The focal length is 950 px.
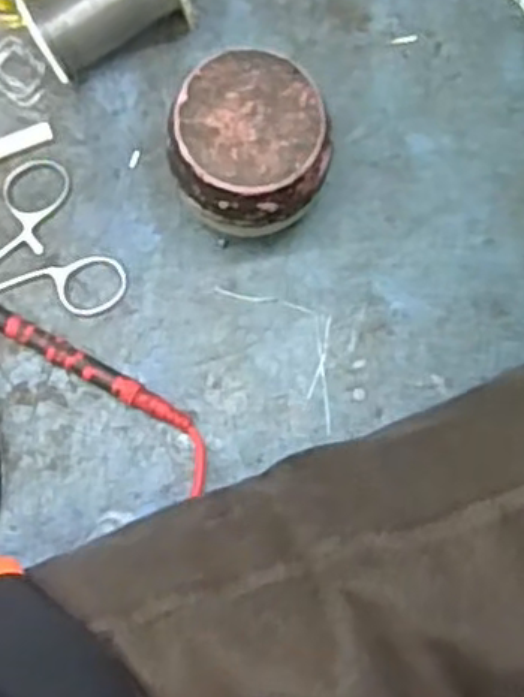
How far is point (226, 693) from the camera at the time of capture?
266 mm

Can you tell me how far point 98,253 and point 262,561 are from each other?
0.174 meters

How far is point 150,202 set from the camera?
1.351 ft

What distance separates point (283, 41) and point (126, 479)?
20.1 centimetres

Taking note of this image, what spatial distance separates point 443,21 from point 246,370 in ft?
0.577

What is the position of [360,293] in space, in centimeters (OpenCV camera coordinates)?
(4.1, -2.2, 40.5)

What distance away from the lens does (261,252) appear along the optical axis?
1.337 feet

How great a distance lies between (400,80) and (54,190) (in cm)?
15.5

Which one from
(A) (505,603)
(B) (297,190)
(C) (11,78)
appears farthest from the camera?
(C) (11,78)

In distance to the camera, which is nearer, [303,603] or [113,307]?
[303,603]

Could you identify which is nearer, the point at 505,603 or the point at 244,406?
the point at 505,603

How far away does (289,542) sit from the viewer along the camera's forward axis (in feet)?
0.938

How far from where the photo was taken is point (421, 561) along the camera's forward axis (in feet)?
0.886

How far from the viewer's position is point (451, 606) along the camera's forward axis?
10.51 inches

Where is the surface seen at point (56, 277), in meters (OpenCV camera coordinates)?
(-0.085, -0.029, 0.401)

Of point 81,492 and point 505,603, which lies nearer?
point 505,603

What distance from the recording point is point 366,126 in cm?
42.1

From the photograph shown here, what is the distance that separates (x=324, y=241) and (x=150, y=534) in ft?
0.542

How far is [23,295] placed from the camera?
0.401 metres

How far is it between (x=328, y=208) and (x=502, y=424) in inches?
6.03

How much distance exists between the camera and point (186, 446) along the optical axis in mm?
391

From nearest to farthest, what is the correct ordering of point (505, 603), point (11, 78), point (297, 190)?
point (505, 603) → point (297, 190) → point (11, 78)

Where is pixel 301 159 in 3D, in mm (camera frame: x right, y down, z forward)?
(15, -69, 360)
